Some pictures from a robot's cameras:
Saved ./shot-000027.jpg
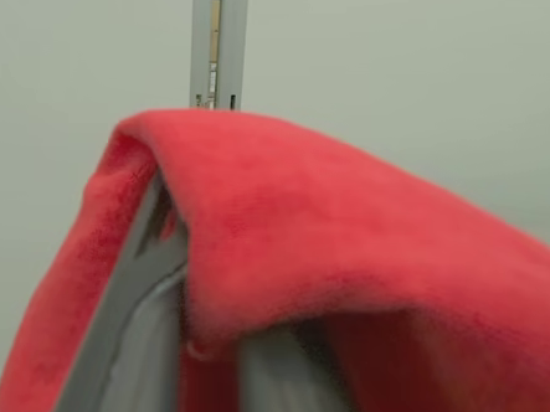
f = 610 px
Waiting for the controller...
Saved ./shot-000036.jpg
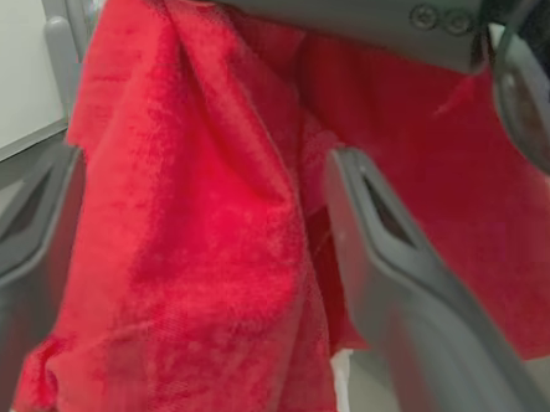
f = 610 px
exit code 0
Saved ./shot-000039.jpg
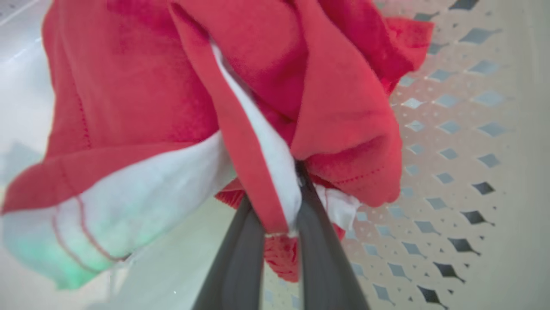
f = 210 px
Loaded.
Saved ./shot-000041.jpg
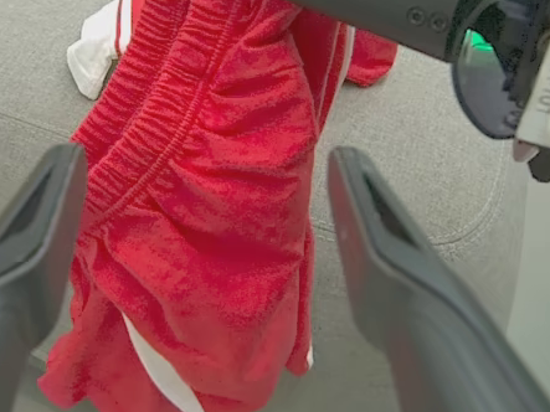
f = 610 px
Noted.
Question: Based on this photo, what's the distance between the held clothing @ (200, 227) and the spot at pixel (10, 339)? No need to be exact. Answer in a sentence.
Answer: distance from the held clothing @ (200, 227) to the spot at pixel (10, 339) is roughly 13 cm

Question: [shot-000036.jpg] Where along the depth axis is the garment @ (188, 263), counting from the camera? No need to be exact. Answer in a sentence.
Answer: By my estimate, the garment @ (188, 263) is 13 cm from the camera.

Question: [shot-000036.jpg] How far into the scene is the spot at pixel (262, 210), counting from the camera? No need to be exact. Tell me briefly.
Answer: The depth of the spot at pixel (262, 210) is 13 cm.

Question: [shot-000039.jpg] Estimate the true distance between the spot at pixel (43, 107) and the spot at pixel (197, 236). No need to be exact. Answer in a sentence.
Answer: The real-world distance between the spot at pixel (43, 107) and the spot at pixel (197, 236) is approximately 12 cm.

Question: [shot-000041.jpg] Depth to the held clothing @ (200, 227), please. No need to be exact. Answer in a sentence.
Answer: The camera sees the held clothing @ (200, 227) at a depth of 20 cm.

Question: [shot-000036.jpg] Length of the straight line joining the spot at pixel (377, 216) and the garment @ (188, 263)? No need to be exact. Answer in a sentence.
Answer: The distance from the spot at pixel (377, 216) to the garment @ (188, 263) is 5 cm.

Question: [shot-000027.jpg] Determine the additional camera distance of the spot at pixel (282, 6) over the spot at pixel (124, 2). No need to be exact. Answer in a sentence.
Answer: Along the optical axis, the spot at pixel (282, 6) is offset behind the spot at pixel (124, 2) by 13 cm.

